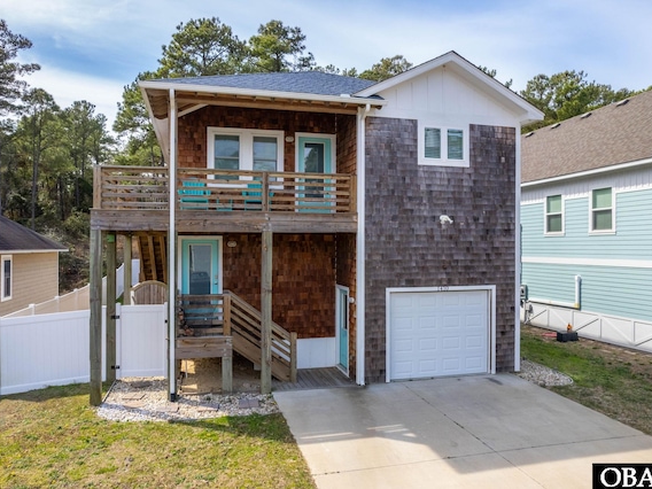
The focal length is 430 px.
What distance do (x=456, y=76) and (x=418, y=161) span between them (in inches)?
85.5

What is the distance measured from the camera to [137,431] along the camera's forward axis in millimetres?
6625

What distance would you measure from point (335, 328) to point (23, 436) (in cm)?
644

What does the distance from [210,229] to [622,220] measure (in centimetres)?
1198

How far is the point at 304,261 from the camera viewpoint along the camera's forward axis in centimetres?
1039

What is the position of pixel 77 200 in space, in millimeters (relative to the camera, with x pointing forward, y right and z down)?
(38284, -22641, -4018)

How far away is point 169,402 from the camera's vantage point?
7839 mm

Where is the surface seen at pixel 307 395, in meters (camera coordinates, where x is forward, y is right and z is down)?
(8.34, -0.37, 2.94)

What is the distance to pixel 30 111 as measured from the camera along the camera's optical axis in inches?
1172

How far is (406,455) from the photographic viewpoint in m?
6.00

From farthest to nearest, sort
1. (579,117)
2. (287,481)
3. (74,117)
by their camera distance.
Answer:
(74,117), (579,117), (287,481)

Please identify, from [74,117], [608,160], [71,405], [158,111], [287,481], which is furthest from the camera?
[74,117]

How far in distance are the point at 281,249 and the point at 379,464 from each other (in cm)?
557

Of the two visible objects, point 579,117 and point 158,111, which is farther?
point 579,117

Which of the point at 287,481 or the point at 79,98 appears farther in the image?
the point at 79,98

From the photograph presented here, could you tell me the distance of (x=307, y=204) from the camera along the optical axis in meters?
10.2

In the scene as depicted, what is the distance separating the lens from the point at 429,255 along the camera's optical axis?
31.4ft

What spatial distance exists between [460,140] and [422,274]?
318 cm

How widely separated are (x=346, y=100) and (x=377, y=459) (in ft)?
21.3

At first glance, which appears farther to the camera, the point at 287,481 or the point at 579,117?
the point at 579,117

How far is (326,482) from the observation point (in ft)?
17.3

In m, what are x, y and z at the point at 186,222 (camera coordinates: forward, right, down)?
(8.15, -2.68, -0.43)

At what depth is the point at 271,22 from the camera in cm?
3021
